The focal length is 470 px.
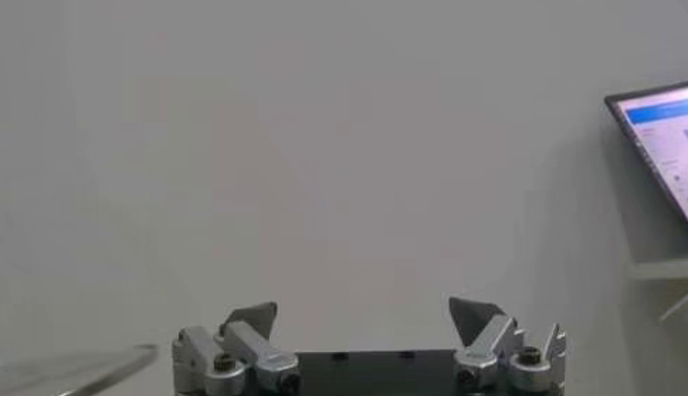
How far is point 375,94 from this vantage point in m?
0.721

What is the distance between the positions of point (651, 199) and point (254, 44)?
26.85 inches

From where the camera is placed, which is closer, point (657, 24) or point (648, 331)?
point (648, 331)

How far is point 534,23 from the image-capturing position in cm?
78.1

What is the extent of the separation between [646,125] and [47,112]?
0.885 m

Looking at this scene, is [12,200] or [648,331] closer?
[12,200]

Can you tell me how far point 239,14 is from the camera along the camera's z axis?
0.711 meters

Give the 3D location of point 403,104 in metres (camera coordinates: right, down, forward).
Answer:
(0.092, -0.144, 0.725)

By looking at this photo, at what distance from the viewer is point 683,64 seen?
81.0 centimetres

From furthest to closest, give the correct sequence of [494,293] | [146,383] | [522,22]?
[522,22]
[494,293]
[146,383]

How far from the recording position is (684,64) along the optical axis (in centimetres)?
81.1

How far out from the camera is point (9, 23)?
2.197 ft

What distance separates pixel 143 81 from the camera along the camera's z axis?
678 mm

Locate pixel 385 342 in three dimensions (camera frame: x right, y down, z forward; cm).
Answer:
(5.8, 20.5, 65.5)

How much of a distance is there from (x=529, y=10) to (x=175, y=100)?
591mm

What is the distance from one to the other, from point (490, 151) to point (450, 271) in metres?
0.201

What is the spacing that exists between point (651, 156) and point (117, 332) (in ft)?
2.624

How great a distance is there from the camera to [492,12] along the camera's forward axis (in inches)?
30.41

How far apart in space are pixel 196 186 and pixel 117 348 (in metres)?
0.236

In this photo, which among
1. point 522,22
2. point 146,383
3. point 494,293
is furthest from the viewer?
point 522,22

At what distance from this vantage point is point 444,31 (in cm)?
75.5

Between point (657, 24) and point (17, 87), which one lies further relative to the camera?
point (657, 24)

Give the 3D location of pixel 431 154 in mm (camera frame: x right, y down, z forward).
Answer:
(135, -67, 718)
